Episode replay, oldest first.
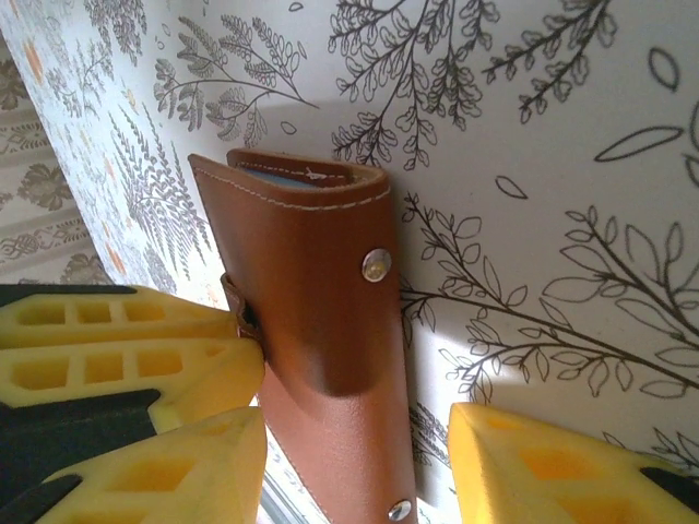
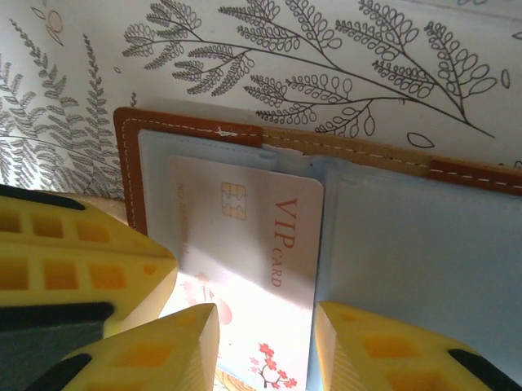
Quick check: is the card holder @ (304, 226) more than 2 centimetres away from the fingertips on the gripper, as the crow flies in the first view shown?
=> yes
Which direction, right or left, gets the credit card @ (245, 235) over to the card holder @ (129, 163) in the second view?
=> left
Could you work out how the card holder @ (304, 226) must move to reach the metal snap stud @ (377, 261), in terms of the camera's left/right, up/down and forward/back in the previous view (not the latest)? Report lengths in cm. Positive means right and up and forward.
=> (+1.3, -0.6, +0.3)
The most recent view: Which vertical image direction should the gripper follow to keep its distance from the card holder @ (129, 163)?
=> down
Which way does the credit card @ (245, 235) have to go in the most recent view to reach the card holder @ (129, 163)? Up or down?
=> up
